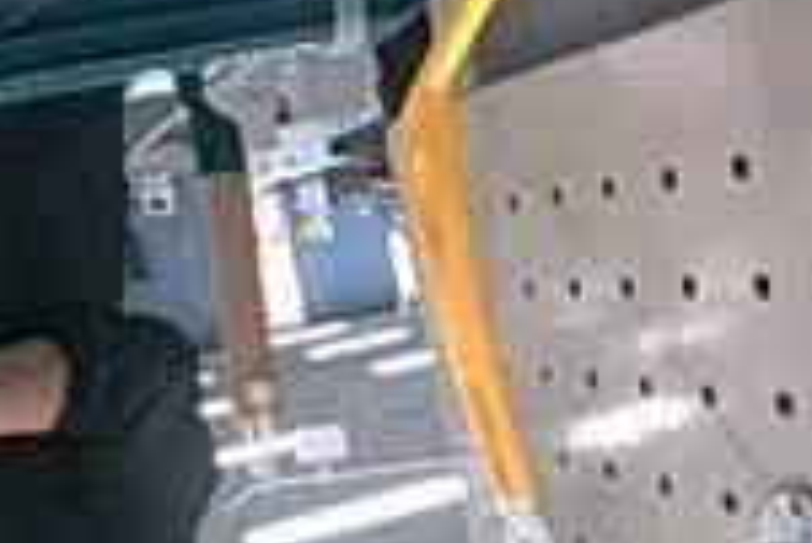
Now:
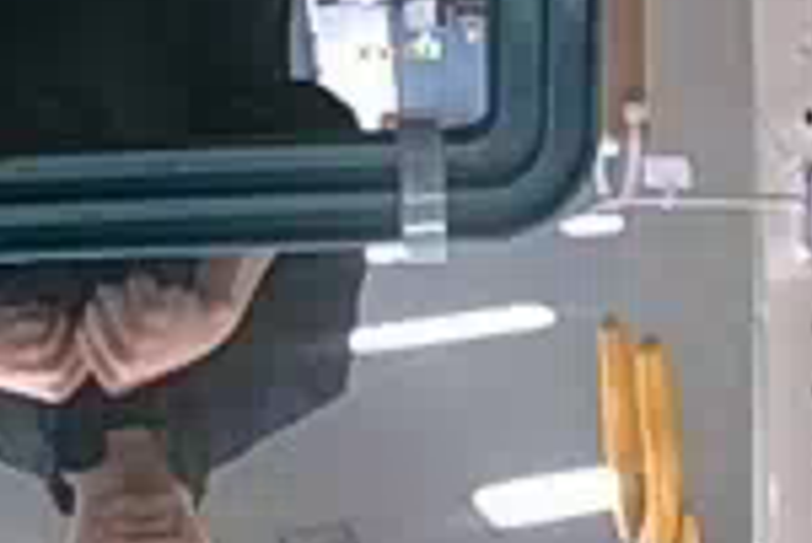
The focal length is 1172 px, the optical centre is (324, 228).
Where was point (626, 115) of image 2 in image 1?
[253, 397]
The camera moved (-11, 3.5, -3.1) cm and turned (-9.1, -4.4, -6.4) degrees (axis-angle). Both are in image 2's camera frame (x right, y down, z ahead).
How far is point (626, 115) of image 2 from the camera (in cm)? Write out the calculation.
In image 1: (253, 397)
Lens distortion: small
Corrected for the turn = (253, 397) rotated by (9.1, 4.4, 6.4) degrees = (336, 206)
Shift in x = 336 - 626 = -290 px
Pixels from centre = 336 - 324 = 12 px
Depth = (focal length × move right - pixels from centre × move ahead) / shift = (1172 × (-11) - 12 × (-3.1)) / (-290) = (-12892 - (-37.2)) / (-290) = -12854.8 / (-290) = 44.3 cm
